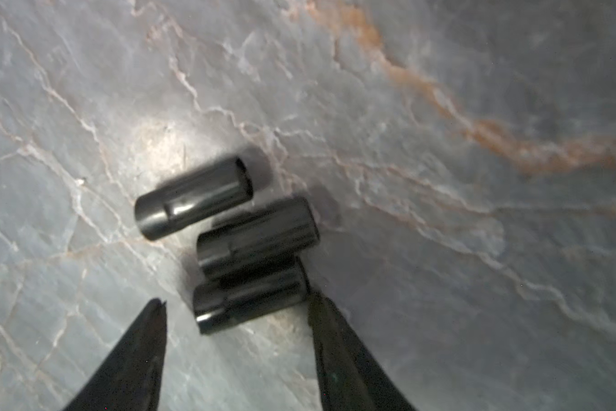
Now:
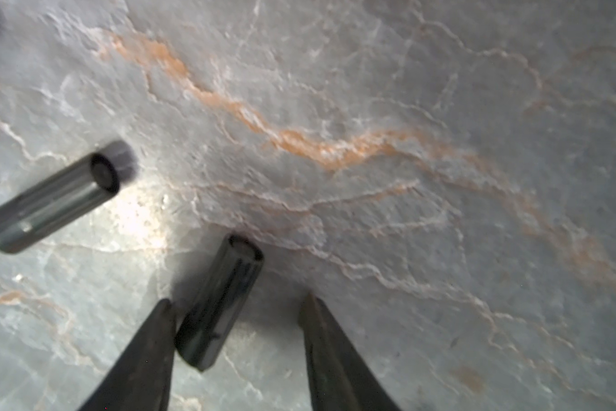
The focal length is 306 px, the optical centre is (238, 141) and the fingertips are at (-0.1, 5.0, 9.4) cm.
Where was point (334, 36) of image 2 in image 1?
[569, 20]
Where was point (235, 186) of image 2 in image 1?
[408, 173]
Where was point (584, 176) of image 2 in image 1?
out of view
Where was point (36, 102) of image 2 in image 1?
[215, 56]
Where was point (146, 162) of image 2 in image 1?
[315, 132]
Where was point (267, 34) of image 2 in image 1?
[485, 10]
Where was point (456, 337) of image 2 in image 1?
out of view
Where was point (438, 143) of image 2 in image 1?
out of view
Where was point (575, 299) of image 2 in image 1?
out of view
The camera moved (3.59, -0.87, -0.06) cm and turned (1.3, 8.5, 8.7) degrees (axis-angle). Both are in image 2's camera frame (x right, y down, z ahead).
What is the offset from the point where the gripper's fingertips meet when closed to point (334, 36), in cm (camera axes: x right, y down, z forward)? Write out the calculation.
Match in image 1: (569, 20)
Lens distortion: small
Without the rotation = (569, 20) rotated by (-1.3, -8.5, -8.7) degrees = (464, 4)
Shift in x = 464 - 334 = 130 px
Pixels from centre = 464 - 238 = 226 px
Depth = (focal length × move right - pixels from centre × move ahead) / shift = (306 × 3.59 - 226 × (-0.06)) / 130 = (1098.54 - (-13.56)) / 130 = 1112.1 / 130 = 8.6 cm
Right of the camera ≈ 2.7 cm
Down from the camera ≈ -2.7 cm
From the fingertips = (right, down, depth) - fingertips = (2.7, -2.7, 8.6) - (-0.1, 5.0, 9.4) = (2.8, -7.7, -0.8) cm
Is that point where the fingertips would close? no
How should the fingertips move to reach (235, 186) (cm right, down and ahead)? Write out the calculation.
Match in image 1: (408, 173)
Lens distortion: small
Without the rotation = (408, 173) rotated by (-1.3, -8.5, -8.7) degrees = (356, 157)
Shift in x = 356 - 235 = 121 px
Pixels from centre = 356 - 238 = 118 px
Depth = (focal length × move right - pixels from centre × move ahead) / shift = (306 × 3.59 - 118 × (-0.06)) / 121 = (1098.54 - (-7.08)) / 121 = 1105.62 / 121 = 9.1 cm
Right of the camera = (x - centre x) × depth / focal length = (235 - 238) × 9.1 / 306 = -0.1 cm
Down from the camera = (y - centre y) × depth / focal length = (186 - 141) × 9.1 / 306 = 1.3 cm
From the fingertips = (right, down, depth) - fingertips = (-0.1, 1.3, 9.1) - (-0.1, 5.0, 9.4) = (0.0, -3.7, -0.3) cm
Is that point where the fingertips would close? no
